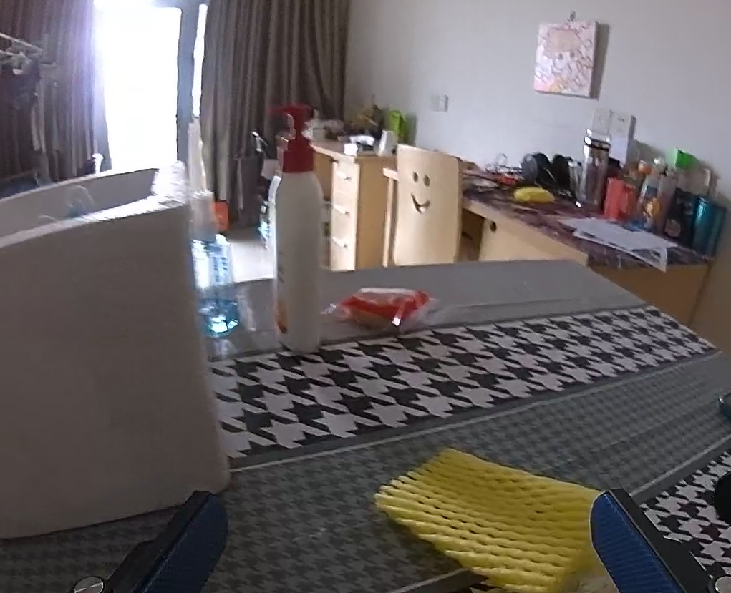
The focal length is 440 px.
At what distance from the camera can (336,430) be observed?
0.902 feet

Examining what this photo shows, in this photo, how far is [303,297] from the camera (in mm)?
341

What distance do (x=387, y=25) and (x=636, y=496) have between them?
309.7 cm

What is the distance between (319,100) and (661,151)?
2.968m

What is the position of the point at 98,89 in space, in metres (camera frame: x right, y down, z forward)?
(-2.134, -1.732, 2.767)

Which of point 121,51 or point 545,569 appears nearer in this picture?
point 545,569

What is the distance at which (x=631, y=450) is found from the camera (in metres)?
0.257

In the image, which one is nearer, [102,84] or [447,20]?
[447,20]

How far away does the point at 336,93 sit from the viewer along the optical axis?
347.1cm

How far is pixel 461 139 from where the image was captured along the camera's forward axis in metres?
2.013

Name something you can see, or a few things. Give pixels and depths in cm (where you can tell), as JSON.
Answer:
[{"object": "blue-liquid bottle", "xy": [215, 268], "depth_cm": 36.7}, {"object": "red packet", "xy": [384, 305], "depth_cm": 39.9}, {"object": "white pump bottle", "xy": [298, 239], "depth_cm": 32.4}, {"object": "yellow foam net sleeve", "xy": [487, 526]}, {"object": "white foam box", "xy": [54, 361], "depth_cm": 15.1}]

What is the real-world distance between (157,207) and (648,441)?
339 mm

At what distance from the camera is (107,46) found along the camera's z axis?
8.857 feet

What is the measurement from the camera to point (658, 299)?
0.827 meters

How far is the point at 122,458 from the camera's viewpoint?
18.2 cm

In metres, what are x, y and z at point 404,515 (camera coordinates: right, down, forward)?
(0.018, 0.107, 0.198)

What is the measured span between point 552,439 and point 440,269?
0.320 meters

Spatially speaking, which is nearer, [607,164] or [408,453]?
[408,453]
